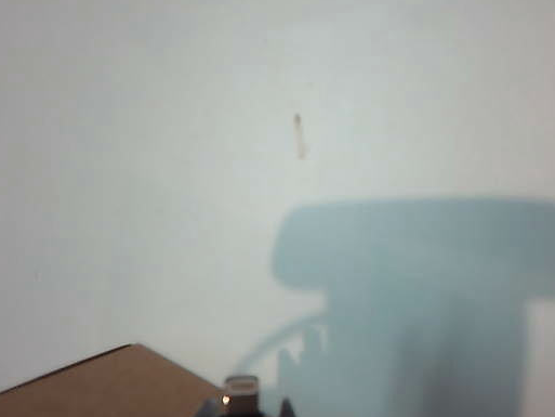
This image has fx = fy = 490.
Estimate depth: the surface at [531, 275]. In centimeters, please. Answer in a sentence. The surface at [531, 275] has a depth from the camera of 11.9 cm.
Based on this photo, what's the distance between the surface at [431, 80] and the surface at [393, 55]? In centimeters, please. Answer in a sentence. The distance from the surface at [431, 80] to the surface at [393, 55] is 1.3 cm.
What's the z-distance of the surface at [394, 357] from the camera? In centimeters, please. Answer in a sentence. The surface at [394, 357] sits 13.7 cm from the camera.
Estimate the camera's range to the surface at [518, 343]. In centimeters, please. Answer in a sentence. The camera is separated from the surface at [518, 343] by 12.1 cm.
Determine the distance from the surface at [518, 343] to the surface at [404, 130]. In centimeters, please. Answer in a sentence. Taking depth into account, the surface at [518, 343] and the surface at [404, 130] are 6.2 cm apart.
